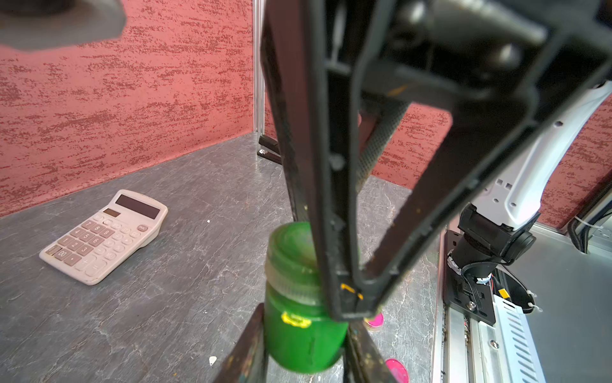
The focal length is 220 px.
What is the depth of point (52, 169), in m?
0.446
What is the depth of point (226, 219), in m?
0.450
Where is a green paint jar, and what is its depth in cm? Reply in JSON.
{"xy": [304, 337], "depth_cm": 6.6}
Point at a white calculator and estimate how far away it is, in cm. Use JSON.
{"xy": [86, 254], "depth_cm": 32.7}
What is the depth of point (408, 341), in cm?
30.1
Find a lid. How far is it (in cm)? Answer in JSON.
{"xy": [292, 270], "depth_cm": 6.4}
